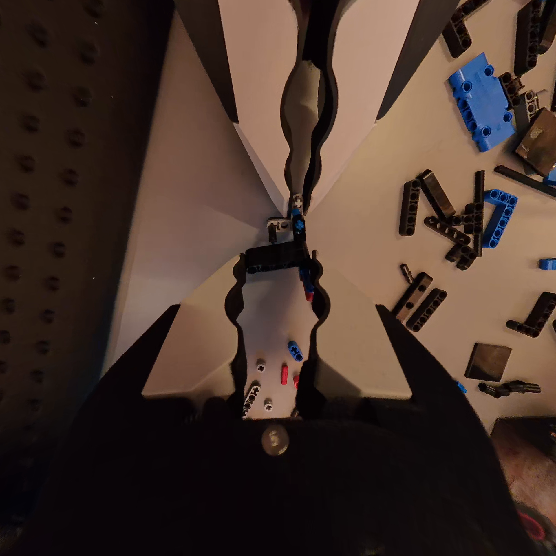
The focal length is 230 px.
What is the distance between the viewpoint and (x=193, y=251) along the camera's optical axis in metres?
0.168

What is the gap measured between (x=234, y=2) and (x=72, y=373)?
217mm

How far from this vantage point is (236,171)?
16.1 cm

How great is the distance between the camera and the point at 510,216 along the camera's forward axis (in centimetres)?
17.2

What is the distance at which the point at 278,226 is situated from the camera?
0.502 feet

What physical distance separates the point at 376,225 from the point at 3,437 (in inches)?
11.94

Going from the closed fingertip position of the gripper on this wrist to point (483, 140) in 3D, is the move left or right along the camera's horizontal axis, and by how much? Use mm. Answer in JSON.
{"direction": "right", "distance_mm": 142}

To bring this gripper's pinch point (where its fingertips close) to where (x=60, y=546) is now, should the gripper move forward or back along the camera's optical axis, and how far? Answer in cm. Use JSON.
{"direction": "back", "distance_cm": 11.6}

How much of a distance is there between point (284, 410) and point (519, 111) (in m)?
0.282

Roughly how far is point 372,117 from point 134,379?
5.15 inches

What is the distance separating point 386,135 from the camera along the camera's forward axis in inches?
6.42

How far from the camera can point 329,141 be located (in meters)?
0.108

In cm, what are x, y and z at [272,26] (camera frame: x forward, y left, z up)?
(7.6, 0.2, 8.3)

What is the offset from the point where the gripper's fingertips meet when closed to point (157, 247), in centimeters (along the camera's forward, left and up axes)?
(1.3, 8.6, 0.7)

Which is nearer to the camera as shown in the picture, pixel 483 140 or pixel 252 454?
pixel 252 454

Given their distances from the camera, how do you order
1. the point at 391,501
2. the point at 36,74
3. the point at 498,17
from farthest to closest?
the point at 498,17, the point at 36,74, the point at 391,501

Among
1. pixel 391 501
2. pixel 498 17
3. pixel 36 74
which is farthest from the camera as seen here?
pixel 498 17

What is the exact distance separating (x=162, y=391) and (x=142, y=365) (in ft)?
0.038

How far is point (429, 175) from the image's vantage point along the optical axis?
16.3 centimetres

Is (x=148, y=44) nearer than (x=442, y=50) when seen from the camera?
Yes

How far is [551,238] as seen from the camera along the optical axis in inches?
7.31

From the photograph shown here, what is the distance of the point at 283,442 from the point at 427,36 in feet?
0.437

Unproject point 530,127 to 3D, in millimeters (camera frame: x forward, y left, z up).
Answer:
(158, -171, 102)

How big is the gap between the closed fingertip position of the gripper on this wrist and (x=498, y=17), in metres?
0.213

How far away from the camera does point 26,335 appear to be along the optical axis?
0.492 ft

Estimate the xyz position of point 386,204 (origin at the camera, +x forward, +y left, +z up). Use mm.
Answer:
(172, -80, 55)

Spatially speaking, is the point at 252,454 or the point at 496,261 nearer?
the point at 252,454
